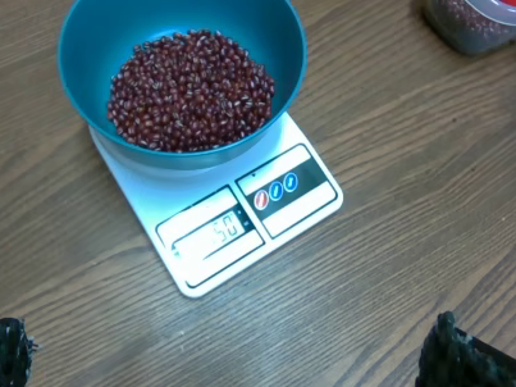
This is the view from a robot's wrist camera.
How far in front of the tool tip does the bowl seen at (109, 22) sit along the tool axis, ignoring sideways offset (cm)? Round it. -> Around 27 centimetres.
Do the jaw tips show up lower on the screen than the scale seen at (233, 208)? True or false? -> True.
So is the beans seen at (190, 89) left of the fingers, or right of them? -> Left.
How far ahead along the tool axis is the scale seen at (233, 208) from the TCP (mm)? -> Around 221 millimetres.
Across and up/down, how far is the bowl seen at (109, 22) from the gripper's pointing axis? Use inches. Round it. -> Left: 4 inches, then up: 2 inches.
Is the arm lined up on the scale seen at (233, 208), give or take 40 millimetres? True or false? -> False.
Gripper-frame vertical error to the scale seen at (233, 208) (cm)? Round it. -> Down: 8 centimetres.
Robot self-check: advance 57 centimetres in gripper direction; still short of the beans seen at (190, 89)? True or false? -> False.
